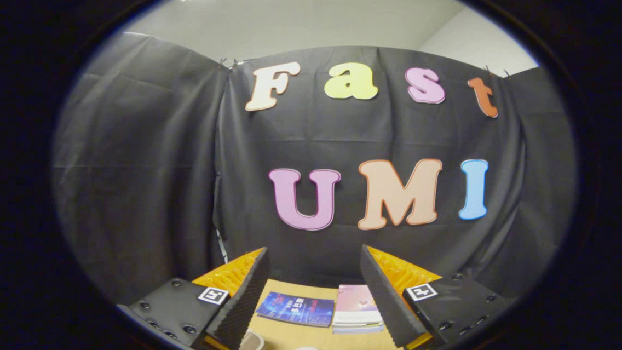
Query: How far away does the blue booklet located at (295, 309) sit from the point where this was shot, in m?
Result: The blue booklet located at (295, 309) sits about 0.456 m away.
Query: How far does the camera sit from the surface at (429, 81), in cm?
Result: Somewhere near 63.2 cm.
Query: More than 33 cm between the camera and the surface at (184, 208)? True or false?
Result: True
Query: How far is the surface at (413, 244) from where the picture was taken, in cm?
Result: The camera is 61.6 cm from the surface at (413, 244).
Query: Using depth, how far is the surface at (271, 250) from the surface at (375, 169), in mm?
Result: The distance is about 646 mm.
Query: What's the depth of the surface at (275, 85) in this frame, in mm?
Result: It's 839 mm away.
